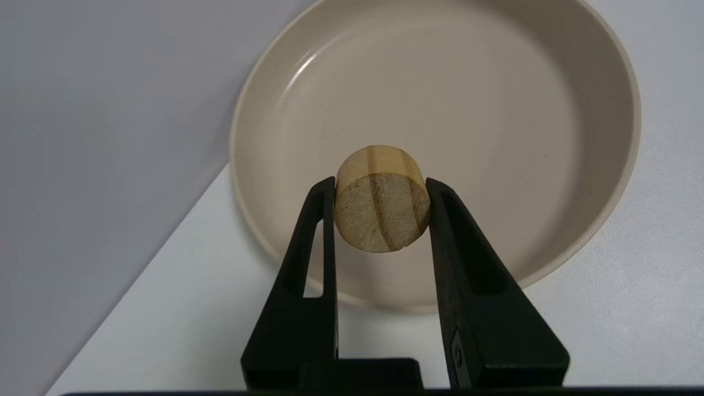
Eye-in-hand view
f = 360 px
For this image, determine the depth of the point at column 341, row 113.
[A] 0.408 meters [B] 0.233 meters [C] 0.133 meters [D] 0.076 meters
B
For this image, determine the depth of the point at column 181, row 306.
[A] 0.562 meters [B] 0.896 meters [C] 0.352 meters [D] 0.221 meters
D
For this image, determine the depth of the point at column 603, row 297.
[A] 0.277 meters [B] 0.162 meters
B
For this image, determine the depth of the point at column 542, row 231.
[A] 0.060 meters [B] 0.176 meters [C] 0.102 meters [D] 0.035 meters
B
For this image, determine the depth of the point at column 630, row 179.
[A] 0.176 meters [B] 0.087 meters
A
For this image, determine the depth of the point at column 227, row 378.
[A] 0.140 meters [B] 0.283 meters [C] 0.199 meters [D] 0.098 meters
C
